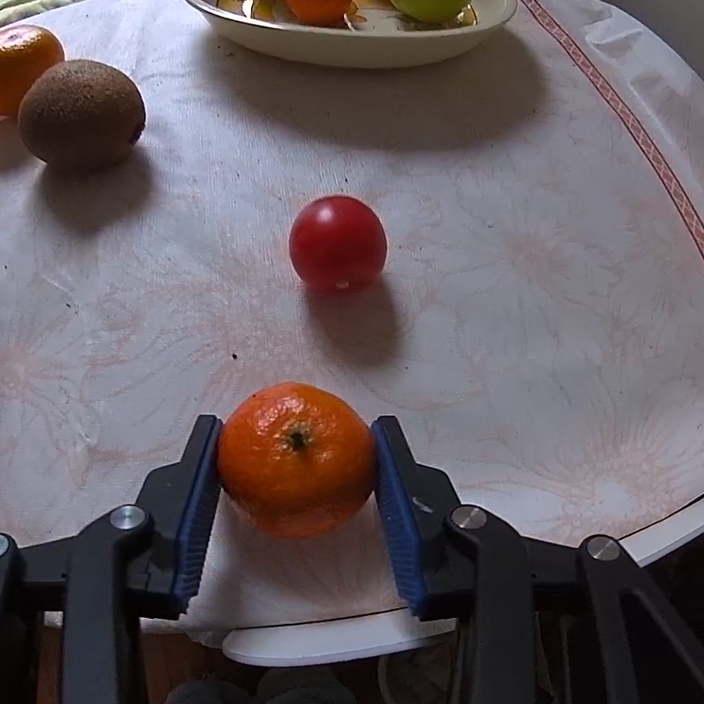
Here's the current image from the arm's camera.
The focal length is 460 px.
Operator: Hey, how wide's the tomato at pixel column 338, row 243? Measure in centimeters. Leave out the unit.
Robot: 3.1
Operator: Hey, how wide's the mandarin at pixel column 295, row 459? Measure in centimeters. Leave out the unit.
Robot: 3.5
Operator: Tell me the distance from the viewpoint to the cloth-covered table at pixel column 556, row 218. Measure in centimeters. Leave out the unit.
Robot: 16.6
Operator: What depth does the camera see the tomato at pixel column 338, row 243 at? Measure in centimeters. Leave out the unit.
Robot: 13.5
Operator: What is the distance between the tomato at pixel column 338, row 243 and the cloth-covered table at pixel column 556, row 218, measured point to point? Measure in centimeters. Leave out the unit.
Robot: 10.2
